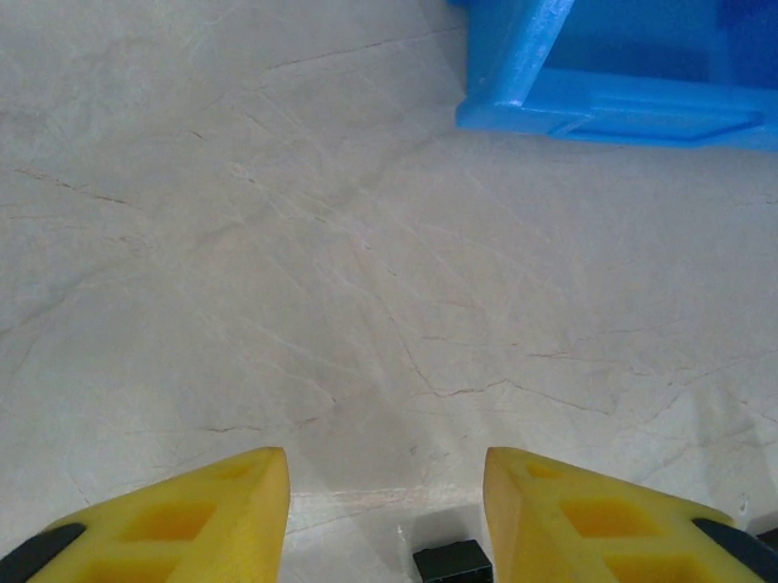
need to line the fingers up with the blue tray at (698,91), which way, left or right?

Right

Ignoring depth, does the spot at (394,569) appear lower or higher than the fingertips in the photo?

Lower

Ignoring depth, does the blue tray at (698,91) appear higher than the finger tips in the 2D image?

Yes

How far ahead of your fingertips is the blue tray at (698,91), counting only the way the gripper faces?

12.0 cm

